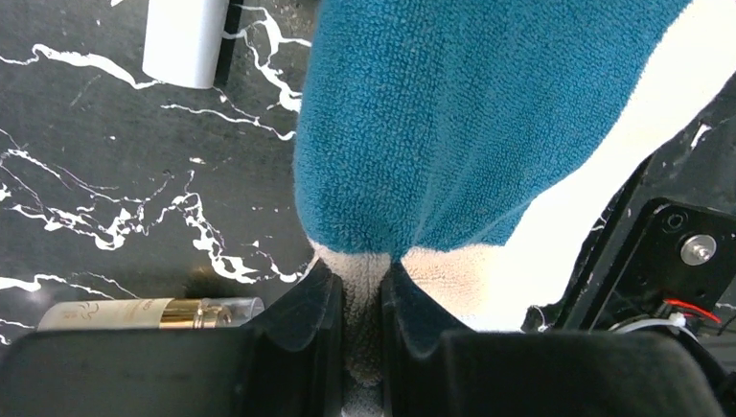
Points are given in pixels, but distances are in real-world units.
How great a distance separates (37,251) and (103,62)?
12.2 centimetres

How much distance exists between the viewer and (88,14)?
0.632ft

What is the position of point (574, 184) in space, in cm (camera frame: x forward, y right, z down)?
(16.7, 8.4, -1.0)

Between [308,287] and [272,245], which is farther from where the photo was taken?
[272,245]

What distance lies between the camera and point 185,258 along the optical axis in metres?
0.243

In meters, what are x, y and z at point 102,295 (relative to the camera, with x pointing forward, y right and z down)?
(0.252, -0.163, 0.053)

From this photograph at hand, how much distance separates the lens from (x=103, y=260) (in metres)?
0.243

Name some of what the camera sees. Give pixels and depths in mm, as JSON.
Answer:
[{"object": "gold bottle", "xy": [133, 312], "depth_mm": 231}]

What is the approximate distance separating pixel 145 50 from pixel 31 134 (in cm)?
9.1

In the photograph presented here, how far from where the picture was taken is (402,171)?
108 mm

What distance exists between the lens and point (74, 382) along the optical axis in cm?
3.1

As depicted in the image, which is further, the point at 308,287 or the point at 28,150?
the point at 28,150

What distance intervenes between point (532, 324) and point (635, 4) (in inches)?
7.82

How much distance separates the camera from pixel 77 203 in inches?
9.02

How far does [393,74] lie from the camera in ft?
0.323

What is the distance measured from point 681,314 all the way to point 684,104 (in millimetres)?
166

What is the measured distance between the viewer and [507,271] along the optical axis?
6.62 inches

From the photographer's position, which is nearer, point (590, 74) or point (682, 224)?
point (590, 74)
